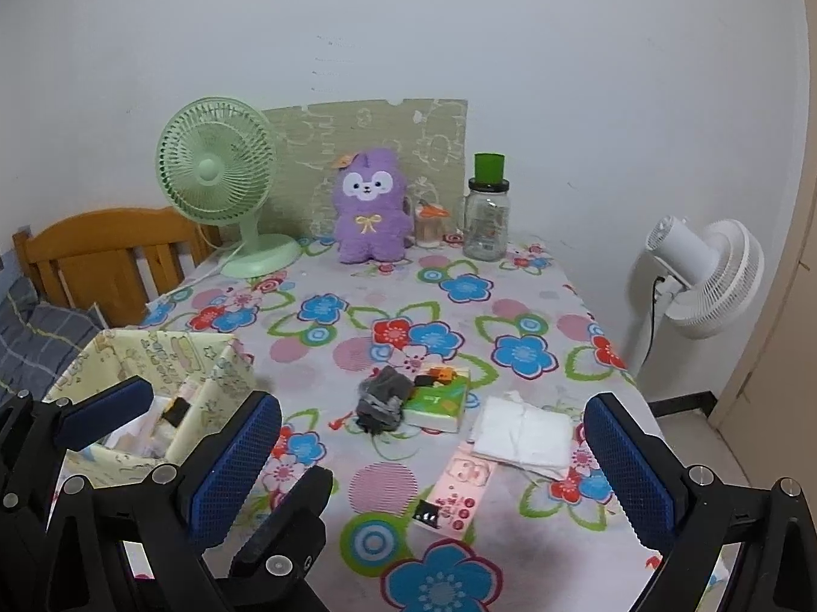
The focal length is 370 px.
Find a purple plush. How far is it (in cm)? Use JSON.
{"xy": [370, 206], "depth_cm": 62.8}
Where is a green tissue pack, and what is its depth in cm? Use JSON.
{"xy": [440, 398], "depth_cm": 33.5}
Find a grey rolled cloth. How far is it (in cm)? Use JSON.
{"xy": [384, 398], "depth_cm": 31.6}
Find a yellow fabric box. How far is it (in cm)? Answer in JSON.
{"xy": [157, 359], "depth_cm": 30.2}
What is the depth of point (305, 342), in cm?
44.9
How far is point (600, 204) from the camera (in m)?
0.752
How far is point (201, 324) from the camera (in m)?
0.479
